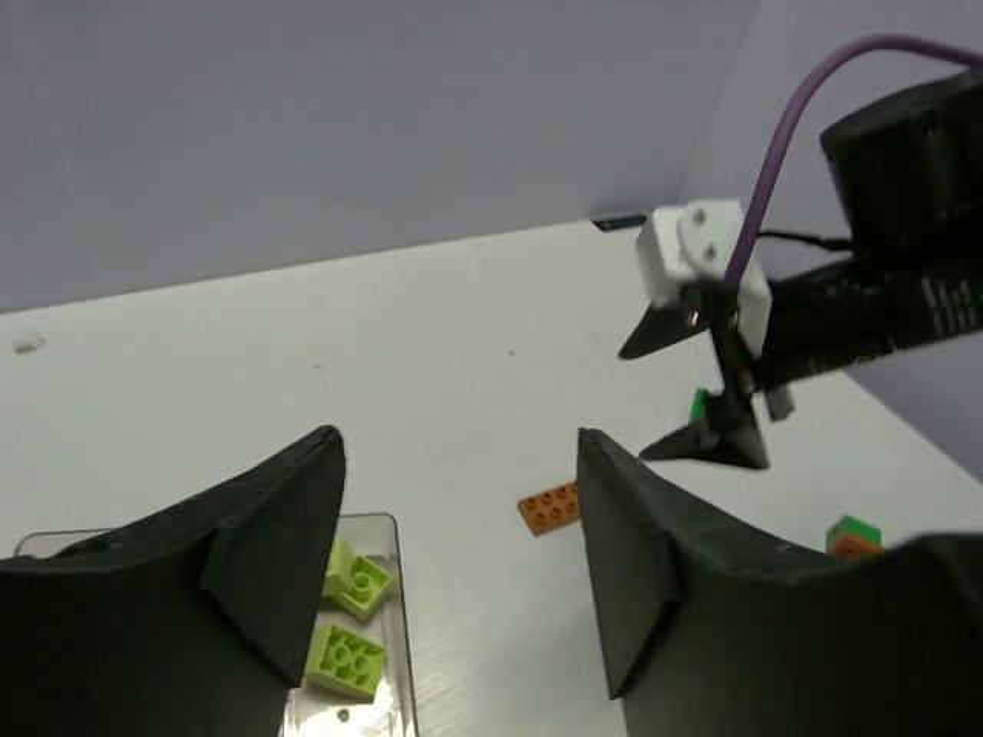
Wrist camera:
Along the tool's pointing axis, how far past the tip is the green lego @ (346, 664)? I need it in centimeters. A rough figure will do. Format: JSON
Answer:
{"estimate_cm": 2}
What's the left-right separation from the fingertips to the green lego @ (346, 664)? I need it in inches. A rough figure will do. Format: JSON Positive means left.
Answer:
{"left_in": 3}
